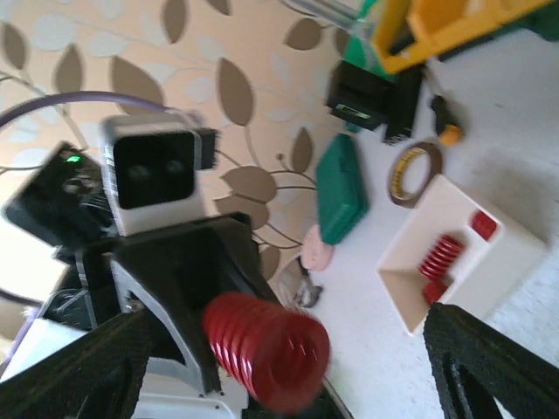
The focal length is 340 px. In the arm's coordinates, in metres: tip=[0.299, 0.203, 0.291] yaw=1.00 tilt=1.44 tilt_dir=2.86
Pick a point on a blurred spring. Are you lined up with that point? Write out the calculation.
Blurred spring: pixel (266, 348)
Spot straight below the gripper: (280, 325)
Offset right in the picture ≈ -0.002 m
Offset up in the picture ≈ -0.007 m
Picture right, in the arm's axes = (cos(yaw), sin(yaw)) = (cos(1.00), sin(1.00)) = (0.540, 0.841)
Picture up, in the arm's axes = (-sin(yaw), cos(yaw)) = (-0.841, 0.540)
Move = offset right × picture right + offset up × picture up = -0.002 × (0.540, 0.841) + (-0.007) × (-0.841, 0.540) = (0.005, -0.005) m
New position = tip + move = (0.299, 0.203) + (0.005, -0.005) = (0.304, 0.198) m
Distance to move = √(0.005² + (-0.005)²) = 0.007 m
Lined up (within 0.02 m)? 0.007 < 0.02, so yes
